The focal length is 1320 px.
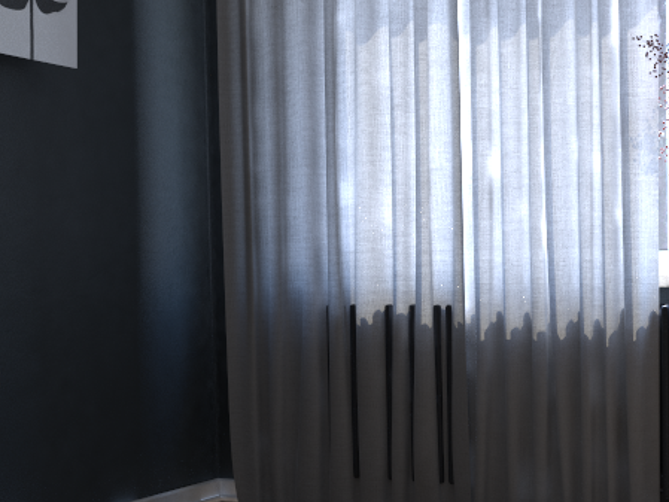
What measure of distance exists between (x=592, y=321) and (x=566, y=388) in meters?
0.23

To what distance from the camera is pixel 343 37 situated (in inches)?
180

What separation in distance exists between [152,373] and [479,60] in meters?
1.60

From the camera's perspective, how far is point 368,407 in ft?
14.7

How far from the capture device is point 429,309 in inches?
171

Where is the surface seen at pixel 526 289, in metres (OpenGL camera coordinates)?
(0.61, -0.12, -4.18)

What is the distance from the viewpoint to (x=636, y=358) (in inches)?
155

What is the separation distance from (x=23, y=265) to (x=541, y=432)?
169 centimetres

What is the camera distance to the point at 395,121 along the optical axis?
4.42m

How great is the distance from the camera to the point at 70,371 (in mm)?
4402

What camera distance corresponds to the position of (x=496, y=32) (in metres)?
4.23

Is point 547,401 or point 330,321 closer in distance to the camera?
point 547,401

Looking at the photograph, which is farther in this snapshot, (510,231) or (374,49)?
(374,49)

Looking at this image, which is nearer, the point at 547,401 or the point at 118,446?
the point at 547,401

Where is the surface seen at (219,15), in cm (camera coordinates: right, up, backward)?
(-40, 83, -476)

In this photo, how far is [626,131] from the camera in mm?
3952

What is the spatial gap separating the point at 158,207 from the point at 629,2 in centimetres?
183

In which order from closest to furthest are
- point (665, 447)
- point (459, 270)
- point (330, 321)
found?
point (665, 447)
point (459, 270)
point (330, 321)

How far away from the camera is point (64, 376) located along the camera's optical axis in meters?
4.38

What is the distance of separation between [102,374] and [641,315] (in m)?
1.81

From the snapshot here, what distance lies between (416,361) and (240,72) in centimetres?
122

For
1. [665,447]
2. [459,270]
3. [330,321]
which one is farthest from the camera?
[330,321]

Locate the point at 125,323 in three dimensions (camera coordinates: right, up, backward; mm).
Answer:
(-706, -252, -4635)
